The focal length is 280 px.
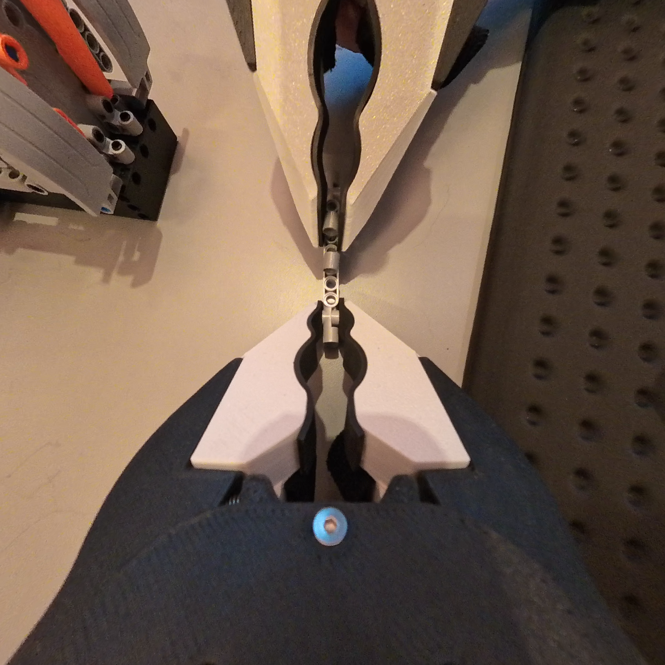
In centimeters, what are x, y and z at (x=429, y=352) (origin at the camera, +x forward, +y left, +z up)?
(15.2, -5.3, -1.1)

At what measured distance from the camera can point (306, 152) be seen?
0.11 m

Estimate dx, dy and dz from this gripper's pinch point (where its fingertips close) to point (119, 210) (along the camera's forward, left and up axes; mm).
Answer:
(3, 118, 52)

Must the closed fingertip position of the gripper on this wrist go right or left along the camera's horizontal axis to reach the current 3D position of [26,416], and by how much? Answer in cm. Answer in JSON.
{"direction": "left", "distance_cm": 15.7}

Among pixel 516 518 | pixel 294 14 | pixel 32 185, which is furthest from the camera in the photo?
pixel 32 185

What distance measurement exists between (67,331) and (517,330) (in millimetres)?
234

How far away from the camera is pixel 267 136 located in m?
0.17

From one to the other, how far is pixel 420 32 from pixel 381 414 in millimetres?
115

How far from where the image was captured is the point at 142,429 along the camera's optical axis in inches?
5.63

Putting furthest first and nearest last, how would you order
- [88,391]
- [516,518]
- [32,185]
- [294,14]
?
[88,391] → [32,185] → [294,14] → [516,518]

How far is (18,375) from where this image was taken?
14.6 cm

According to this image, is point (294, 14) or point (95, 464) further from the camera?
point (95, 464)

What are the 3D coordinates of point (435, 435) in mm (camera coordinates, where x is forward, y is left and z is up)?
(69, -25, -26)

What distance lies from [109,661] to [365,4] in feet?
0.64

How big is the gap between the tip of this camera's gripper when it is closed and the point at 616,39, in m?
0.23

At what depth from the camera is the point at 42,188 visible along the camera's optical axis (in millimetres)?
122

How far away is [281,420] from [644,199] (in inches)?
8.36

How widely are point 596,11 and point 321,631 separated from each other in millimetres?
309

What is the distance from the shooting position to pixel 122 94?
0.14m

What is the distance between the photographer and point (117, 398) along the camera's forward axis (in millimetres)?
146

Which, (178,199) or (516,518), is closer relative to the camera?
(516,518)

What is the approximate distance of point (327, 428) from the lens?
145 millimetres

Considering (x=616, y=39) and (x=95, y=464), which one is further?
(x=616, y=39)

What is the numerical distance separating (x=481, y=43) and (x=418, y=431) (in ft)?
0.50

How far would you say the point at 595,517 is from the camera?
12.0 centimetres

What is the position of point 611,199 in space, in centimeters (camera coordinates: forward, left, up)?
(14.6, -14.6, 7.0)

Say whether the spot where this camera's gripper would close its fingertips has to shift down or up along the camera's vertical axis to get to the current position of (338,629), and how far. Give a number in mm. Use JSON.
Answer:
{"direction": "down", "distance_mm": 57}
